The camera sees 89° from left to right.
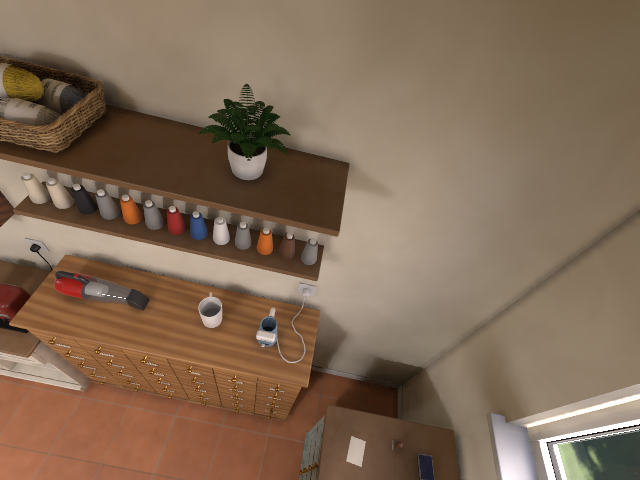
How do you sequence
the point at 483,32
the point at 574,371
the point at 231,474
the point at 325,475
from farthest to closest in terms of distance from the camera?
1. the point at 231,474
2. the point at 325,475
3. the point at 574,371
4. the point at 483,32

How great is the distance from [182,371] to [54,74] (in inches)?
51.62

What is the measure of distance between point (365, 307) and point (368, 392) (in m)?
1.098

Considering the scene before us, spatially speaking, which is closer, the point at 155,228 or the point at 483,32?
the point at 483,32

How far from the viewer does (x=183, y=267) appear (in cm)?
157.7

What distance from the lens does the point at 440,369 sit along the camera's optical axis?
6.187 feet

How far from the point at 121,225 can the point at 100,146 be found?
42.5 cm

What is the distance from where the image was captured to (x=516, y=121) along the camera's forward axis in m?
0.807

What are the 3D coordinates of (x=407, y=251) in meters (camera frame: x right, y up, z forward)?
(0.333, -0.044, 1.243)

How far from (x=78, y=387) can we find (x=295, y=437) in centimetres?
138.9

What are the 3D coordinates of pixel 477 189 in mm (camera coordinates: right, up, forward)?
(473, 152, 979)

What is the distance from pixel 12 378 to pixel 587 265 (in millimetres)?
3081

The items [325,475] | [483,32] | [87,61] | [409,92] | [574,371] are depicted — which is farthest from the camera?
[325,475]

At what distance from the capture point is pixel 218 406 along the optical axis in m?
2.086

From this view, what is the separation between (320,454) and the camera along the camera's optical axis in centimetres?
142.8

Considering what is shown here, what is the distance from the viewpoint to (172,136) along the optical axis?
2.963 feet

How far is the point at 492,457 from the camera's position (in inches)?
51.61

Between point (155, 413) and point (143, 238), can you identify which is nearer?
point (143, 238)

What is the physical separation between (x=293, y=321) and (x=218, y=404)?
3.088ft

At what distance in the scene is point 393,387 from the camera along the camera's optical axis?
2.431 m

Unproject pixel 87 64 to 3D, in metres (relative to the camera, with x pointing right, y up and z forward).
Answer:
(-0.612, 0.462, 0.859)

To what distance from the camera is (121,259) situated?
1606mm

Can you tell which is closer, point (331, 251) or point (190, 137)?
point (190, 137)
